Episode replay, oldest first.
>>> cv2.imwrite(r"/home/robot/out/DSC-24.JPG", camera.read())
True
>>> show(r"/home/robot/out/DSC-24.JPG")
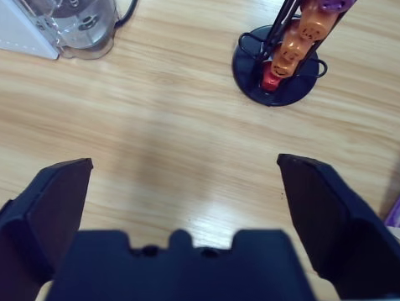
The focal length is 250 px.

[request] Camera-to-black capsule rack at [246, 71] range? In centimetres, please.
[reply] 34.0 cm
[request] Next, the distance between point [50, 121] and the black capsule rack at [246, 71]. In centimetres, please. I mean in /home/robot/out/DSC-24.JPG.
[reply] 26.6 cm
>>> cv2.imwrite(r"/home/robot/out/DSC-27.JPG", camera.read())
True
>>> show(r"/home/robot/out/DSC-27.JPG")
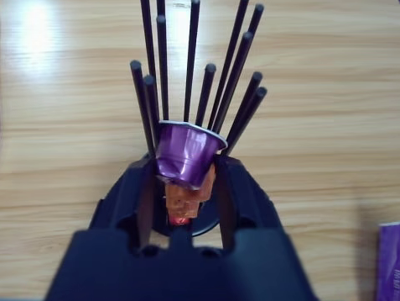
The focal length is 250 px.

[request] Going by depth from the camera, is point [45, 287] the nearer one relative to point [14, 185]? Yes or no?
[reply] yes
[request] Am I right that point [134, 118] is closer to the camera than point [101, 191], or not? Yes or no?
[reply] no
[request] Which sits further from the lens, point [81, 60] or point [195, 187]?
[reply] point [81, 60]
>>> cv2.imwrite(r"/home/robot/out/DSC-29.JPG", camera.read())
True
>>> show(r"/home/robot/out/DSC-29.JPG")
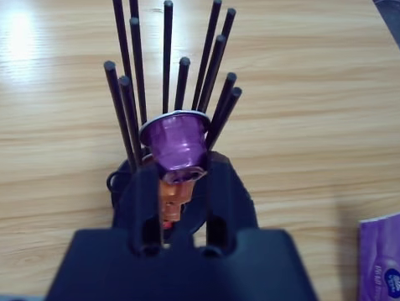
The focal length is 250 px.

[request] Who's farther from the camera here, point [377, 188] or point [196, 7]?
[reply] point [196, 7]
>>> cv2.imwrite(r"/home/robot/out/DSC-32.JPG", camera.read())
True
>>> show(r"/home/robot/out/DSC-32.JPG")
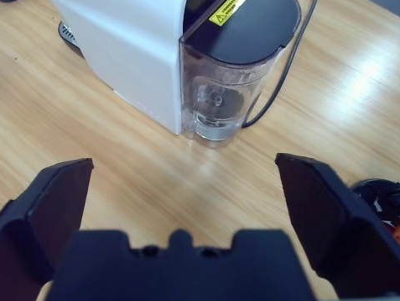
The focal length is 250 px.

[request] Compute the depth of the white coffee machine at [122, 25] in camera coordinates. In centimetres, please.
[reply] 23.4 cm
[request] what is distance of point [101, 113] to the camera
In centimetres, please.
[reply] 36.9 cm
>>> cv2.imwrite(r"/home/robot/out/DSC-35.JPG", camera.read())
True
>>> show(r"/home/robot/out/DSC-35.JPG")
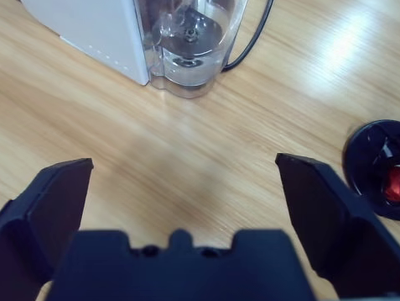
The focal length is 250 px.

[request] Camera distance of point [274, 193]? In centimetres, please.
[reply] 26.9 cm
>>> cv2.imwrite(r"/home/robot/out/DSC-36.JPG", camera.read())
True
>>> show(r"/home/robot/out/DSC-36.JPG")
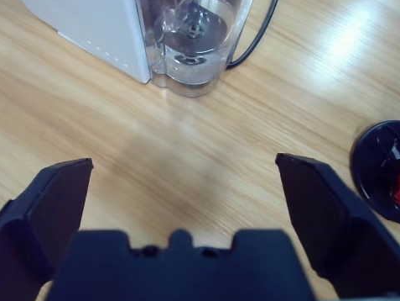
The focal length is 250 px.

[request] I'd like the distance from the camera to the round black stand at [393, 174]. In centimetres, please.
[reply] 25.5 cm
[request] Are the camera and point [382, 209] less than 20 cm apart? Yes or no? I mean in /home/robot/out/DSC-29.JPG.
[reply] no
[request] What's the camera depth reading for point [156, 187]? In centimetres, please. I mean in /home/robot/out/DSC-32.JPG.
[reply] 33.1 cm
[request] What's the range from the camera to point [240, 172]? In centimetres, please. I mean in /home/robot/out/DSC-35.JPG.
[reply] 27.3 cm
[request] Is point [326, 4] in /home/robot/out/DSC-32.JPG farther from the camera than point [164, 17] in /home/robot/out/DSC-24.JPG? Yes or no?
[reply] yes
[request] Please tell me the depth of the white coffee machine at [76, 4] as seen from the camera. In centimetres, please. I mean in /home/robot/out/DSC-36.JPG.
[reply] 21.9 cm
